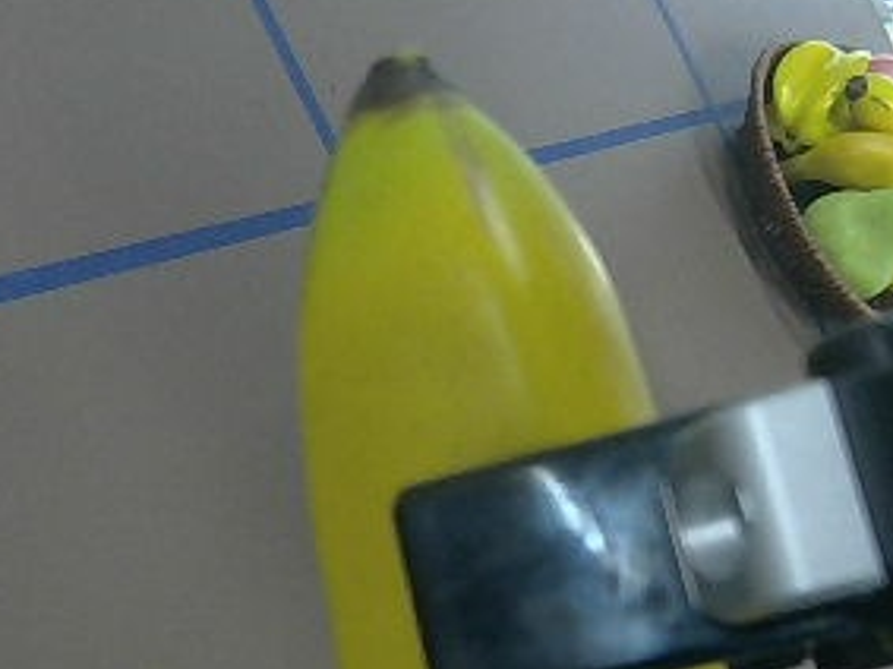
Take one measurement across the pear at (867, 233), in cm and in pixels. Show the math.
Physical size ≈ 7.0 cm
Edges: (867, 190), (867, 298)
Apparent size = 298 − 190 = 108 px
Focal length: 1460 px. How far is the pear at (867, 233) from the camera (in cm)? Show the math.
Distance = focal length × physical size ÷ apparent size = 1460 × 7.0 ÷ 108 = 94.6 cm
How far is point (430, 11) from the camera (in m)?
0.795
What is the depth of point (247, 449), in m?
0.591
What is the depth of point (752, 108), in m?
0.976
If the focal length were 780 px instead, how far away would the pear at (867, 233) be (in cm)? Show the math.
Distance = focal length × physical size ÷ apparent size = 780 × 7.0 ÷ 108 = 50.6 cm
